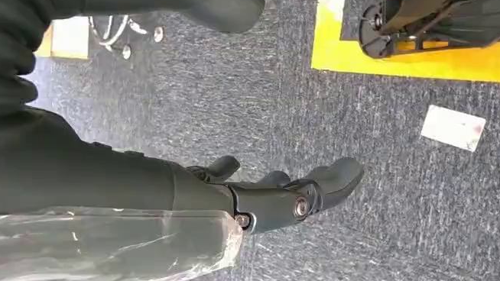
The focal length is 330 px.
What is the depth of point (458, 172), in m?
0.525
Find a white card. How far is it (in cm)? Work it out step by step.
Position in the image: (452, 127)
Edges: (448, 143), (458, 111)
Span in the image = sqrt((458 - 448)^2 + (143 - 111)^2) = 34 px
Physical span: about 5.3 cm
Depth = focal length * physical span / span in the image = 330 * 5.3 / 34 = 51.4 cm
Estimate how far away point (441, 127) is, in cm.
53.7
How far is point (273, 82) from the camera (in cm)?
74.8
